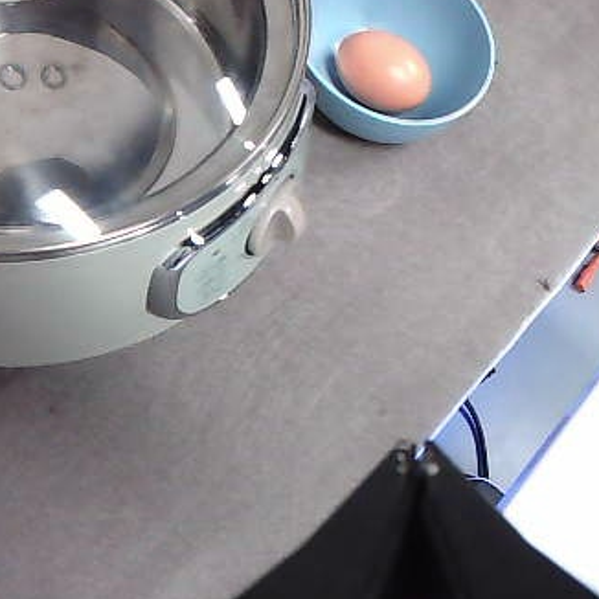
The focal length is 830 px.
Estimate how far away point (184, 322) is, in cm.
42.9
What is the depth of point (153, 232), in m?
0.304
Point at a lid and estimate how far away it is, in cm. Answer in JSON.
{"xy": [21, 105], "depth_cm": 40.5}
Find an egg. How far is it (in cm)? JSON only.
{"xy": [384, 70], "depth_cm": 47.9}
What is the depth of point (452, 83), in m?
0.491
